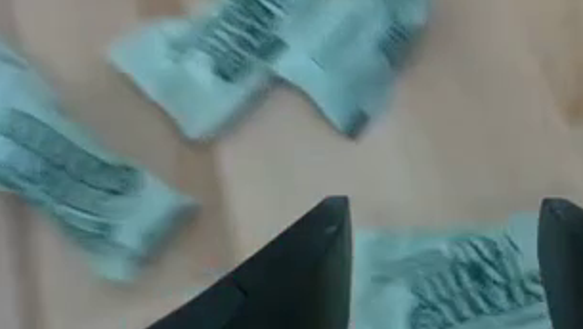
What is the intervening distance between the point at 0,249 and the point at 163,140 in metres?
0.041

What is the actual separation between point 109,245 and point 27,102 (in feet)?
0.122

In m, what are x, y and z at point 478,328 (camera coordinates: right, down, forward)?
(0.040, 0.035, 0.131)

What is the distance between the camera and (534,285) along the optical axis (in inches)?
5.17

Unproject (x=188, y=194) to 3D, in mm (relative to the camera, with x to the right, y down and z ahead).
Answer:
(-23, 7, 150)

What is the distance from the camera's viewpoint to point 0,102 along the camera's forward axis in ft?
0.478

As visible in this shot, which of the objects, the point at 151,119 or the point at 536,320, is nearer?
the point at 536,320

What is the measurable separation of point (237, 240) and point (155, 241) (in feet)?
0.058

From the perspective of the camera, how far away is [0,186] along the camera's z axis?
14.4cm

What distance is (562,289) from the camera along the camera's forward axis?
9.0 centimetres

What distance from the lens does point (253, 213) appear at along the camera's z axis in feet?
0.485

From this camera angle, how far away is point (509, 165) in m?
0.148

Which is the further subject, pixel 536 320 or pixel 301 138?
pixel 301 138

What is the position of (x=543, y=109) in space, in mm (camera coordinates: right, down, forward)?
(65, -14, 152)

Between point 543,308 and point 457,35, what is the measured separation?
74 mm

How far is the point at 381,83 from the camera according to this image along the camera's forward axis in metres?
0.154

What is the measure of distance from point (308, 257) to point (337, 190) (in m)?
0.067

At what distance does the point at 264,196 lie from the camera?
0.149 metres

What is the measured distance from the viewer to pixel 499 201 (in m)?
0.145

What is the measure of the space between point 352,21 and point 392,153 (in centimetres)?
3.4

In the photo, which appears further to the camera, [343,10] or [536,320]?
[343,10]
